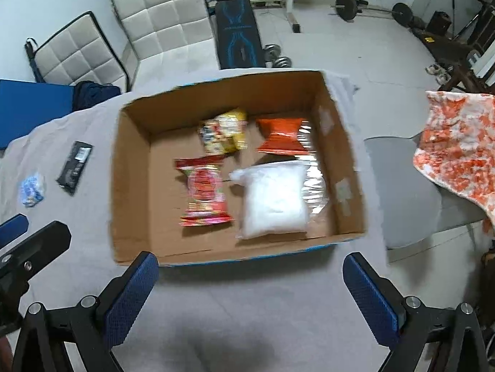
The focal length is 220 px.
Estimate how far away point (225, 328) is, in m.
0.32
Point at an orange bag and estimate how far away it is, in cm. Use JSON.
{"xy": [282, 140], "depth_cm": 34.2}
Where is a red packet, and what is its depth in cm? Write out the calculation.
Position in the image: (208, 206)
Edges: (199, 157), (207, 224)
Size in pixels = sqrt((207 - 199)^2 + (224 - 157)^2) = 67 px
True size: about 11.2 cm
Depth = focal length * true size / size in pixels = 220 * 11.2 / 67 = 36.8 cm
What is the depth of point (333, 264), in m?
0.34
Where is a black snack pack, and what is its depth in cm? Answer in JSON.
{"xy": [75, 163], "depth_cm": 40.8}
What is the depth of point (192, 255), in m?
0.32
